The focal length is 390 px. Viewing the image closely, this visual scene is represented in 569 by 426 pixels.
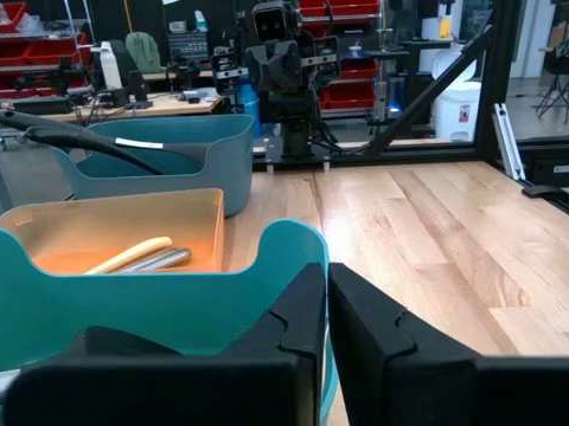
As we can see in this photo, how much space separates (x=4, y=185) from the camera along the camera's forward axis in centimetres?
276.8

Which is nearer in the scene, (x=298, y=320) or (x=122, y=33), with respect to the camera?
(x=298, y=320)

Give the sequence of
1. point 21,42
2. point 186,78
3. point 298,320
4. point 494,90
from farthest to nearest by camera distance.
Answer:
point 21,42 → point 186,78 → point 494,90 → point 298,320

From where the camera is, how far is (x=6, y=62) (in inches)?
177.18

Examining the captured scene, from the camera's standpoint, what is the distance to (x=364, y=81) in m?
4.359

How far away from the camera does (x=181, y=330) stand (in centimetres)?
30.7

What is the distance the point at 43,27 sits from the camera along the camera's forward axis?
446.7 cm

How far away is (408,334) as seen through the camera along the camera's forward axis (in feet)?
0.209

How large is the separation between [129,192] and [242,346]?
20.20 inches

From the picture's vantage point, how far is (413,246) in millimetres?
471

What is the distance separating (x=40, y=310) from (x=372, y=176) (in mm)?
564

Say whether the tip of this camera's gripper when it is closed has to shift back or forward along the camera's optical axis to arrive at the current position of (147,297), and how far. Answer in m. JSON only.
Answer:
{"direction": "forward", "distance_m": 0.192}

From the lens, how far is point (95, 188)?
534 millimetres

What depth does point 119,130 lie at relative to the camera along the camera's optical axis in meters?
0.664

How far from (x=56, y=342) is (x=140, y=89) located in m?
2.447

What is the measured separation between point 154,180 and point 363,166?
42.0 cm

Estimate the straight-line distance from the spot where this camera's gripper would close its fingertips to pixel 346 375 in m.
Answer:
0.032

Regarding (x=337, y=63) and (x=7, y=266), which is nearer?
(x=7, y=266)

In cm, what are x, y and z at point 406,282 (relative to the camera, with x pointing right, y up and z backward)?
(12.9, -7.4, -40.3)

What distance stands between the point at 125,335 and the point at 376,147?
627mm

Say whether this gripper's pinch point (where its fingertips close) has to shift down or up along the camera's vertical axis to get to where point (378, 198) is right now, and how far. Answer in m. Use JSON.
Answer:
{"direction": "up", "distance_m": 0.044}

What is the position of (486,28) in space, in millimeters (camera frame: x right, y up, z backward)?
(363, 331, -679)

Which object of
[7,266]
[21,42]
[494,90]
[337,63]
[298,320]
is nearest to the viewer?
[298,320]

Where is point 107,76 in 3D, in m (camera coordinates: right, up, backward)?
(-1.212, 0.937, -2.639)

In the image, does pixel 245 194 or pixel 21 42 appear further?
pixel 21 42

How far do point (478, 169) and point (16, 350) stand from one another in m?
0.741

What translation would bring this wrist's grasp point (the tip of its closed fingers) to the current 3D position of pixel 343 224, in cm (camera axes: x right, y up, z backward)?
(7.0, 0.4, -42.9)
